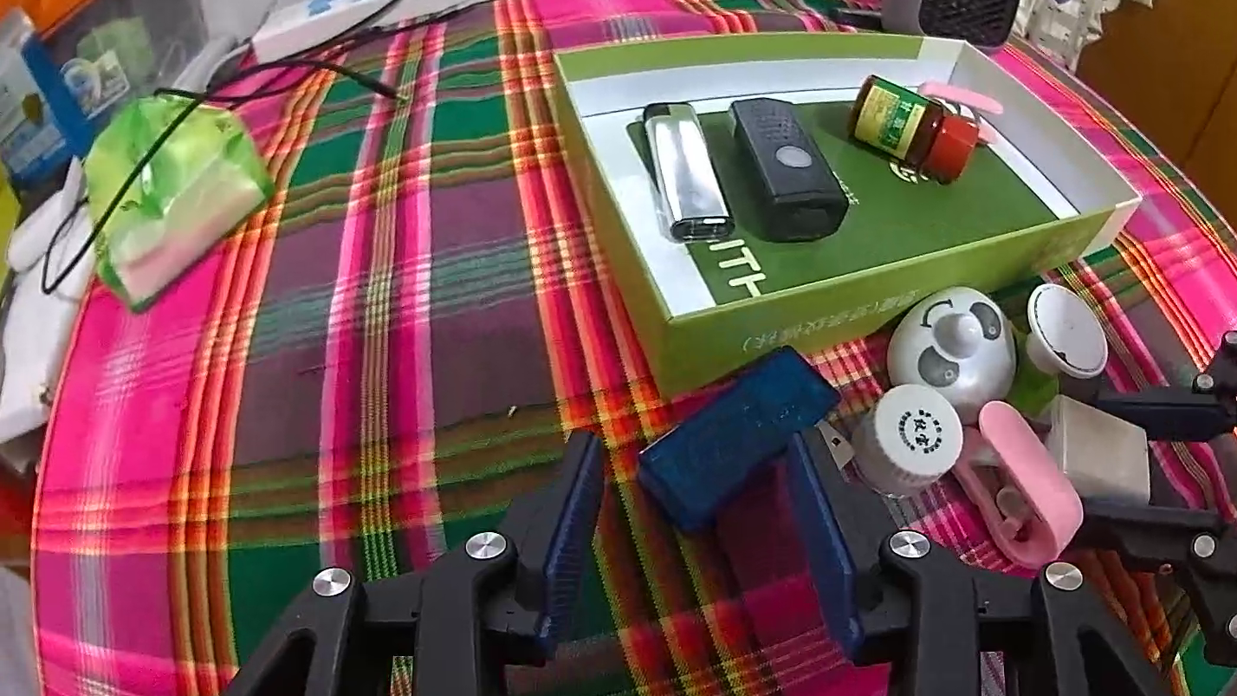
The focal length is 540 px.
Input: If you push the red-capped bottle at <917, 127> toward the centre of the photo, on which side of it are you, left or right?
Output: right
Input: Facing the lens head-on, would the red-capped bottle at <917, 127> be off to your left or right?
Output: left
Input: If a pointer landed on the silver lighter when it was meant for the white power strip, which direction would correct it, right or left?
Output: left
Input: In a depth map coloured red for near and blue for far, would the white power strip be redder than the silver lighter?
Output: no
Input: Is the white power strip's pixel column index in the image higher than the silver lighter's?
Output: no
Input: Compared with the red-capped bottle at <917, 127>, does the white power strip need the focus ring turned more toward infinity?
Output: yes
